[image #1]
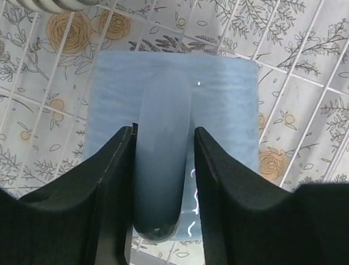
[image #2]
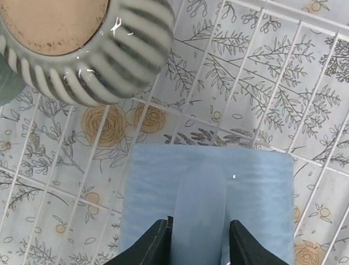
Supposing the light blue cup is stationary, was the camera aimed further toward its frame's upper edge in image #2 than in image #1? yes
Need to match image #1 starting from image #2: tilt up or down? down
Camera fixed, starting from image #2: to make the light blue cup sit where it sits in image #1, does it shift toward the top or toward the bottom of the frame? toward the top
